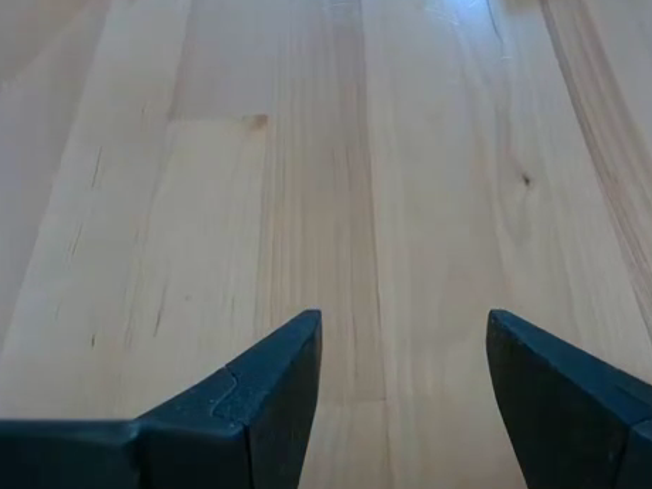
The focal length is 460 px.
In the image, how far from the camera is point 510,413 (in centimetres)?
8.9

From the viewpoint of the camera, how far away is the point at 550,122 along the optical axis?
0.20 metres

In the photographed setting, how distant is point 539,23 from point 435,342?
0.583ft

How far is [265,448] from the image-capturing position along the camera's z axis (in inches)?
2.60

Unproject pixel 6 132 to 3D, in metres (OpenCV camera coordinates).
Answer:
(-0.151, -0.053, 0.227)

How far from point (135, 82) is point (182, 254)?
0.10 metres

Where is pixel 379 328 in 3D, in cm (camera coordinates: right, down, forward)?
(1.9, 3.0, 16.4)

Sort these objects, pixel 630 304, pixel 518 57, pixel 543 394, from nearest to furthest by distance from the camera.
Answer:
pixel 543 394 < pixel 630 304 < pixel 518 57

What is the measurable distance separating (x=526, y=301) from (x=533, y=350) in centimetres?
9.2

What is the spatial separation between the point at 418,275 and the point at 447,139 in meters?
0.07

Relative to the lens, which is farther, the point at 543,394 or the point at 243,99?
the point at 243,99

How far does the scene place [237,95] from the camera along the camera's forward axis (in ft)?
0.73

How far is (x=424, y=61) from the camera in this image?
0.729ft

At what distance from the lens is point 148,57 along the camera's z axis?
24.2 centimetres

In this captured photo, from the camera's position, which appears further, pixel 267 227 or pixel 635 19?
pixel 635 19

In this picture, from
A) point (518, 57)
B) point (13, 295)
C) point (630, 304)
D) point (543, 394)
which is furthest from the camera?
point (518, 57)

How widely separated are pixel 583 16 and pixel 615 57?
1.25 inches

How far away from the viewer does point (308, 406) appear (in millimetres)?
90

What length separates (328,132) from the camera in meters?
0.21

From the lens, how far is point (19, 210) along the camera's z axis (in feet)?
0.67

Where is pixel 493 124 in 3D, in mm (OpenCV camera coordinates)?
(75, -54, 201)

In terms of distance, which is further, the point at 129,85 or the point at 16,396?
the point at 129,85

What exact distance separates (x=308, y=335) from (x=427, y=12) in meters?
0.21
